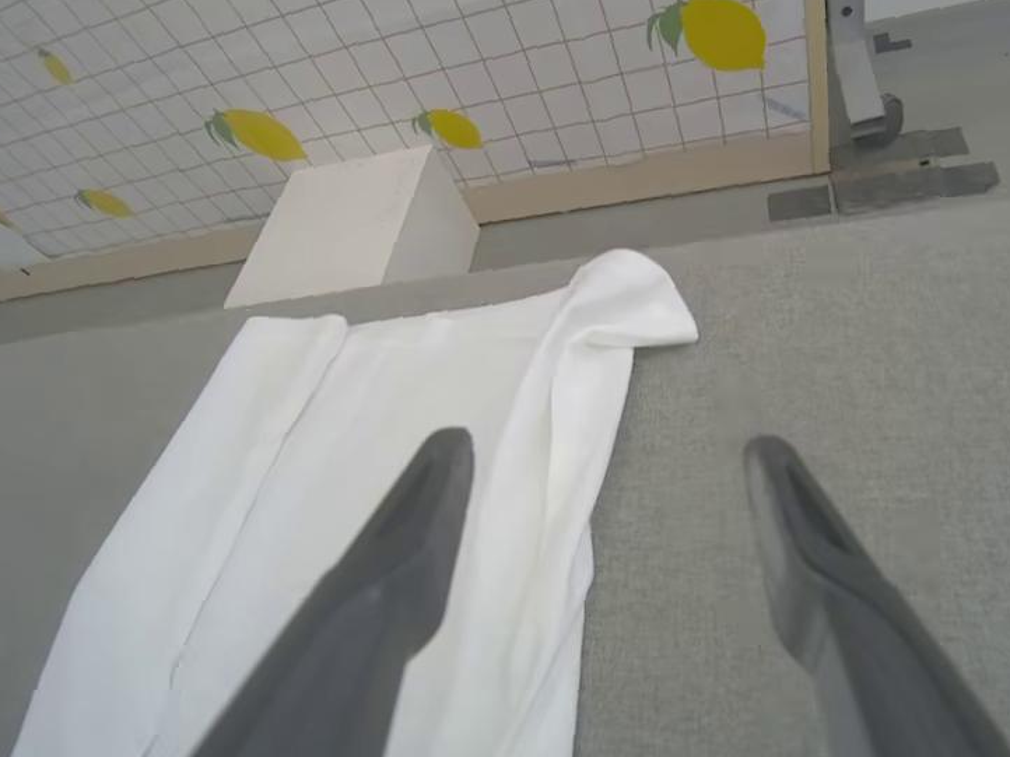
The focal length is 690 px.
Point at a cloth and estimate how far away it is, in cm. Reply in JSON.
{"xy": [330, 396], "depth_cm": 33.7}
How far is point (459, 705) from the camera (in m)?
0.23
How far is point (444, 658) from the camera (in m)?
0.24
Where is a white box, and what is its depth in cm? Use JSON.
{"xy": [367, 224], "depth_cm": 78.6}
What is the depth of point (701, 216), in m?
0.82
